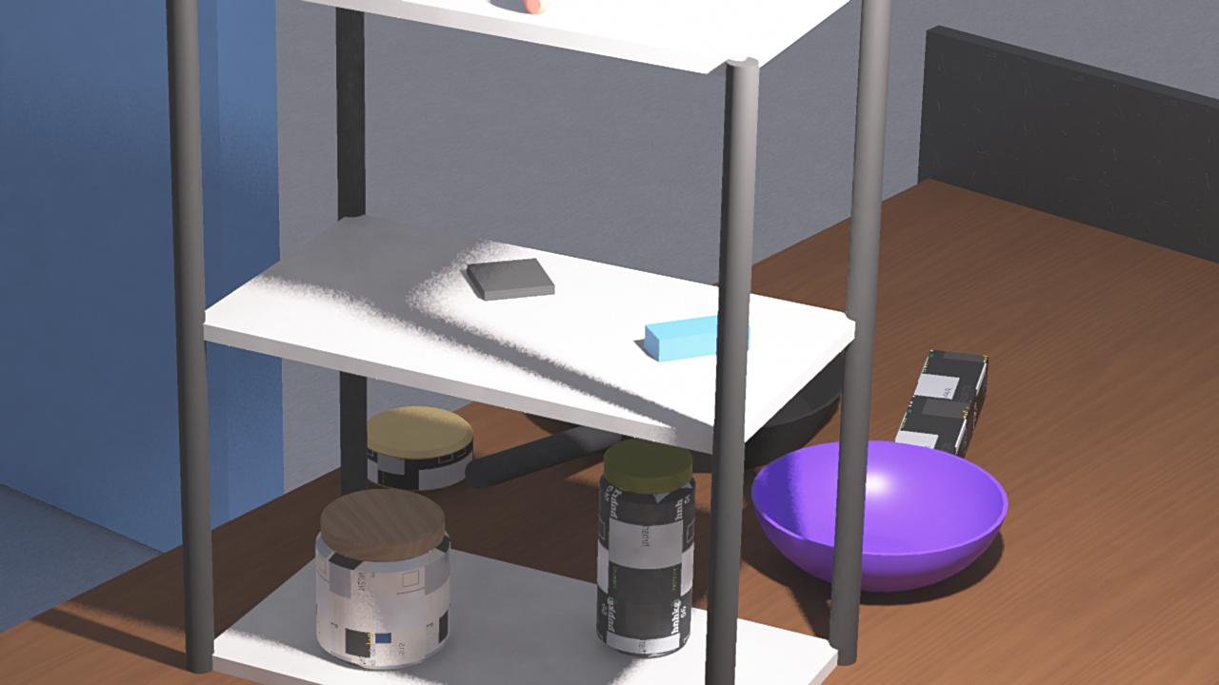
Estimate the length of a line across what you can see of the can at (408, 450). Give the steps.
Real span ~ 7.7 cm
Opposite edges: (368, 450), (472, 450)
Span in the image = 472 - 368 = 104 px
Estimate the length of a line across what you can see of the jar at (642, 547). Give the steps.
Real span ~ 6.3 cm
Opposite edges: (598, 546), (692, 549)
Span in the image = sqrt((692 - 598)**2 + (549 - 546)**2) = 94 px
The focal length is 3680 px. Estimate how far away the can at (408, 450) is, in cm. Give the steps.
Depth = focal length * real span / span in the image = 3680 * 7.7 / 104 = 272.5 cm
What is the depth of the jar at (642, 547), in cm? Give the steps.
Depth = focal length * real span / span in the image = 3680 * 6.3 / 94 = 246.6 cm
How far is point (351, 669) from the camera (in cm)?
244.4
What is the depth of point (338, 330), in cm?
235.3
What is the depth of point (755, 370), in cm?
231.0
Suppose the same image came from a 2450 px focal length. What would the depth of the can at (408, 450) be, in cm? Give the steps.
Depth = focal length * real span / span in the image = 2450 * 7.7 / 104 = 181.4 cm
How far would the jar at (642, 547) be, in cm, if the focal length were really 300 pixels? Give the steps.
Depth = focal length * real span / span in the image = 300 * 6.3 / 94 = 20.1 cm
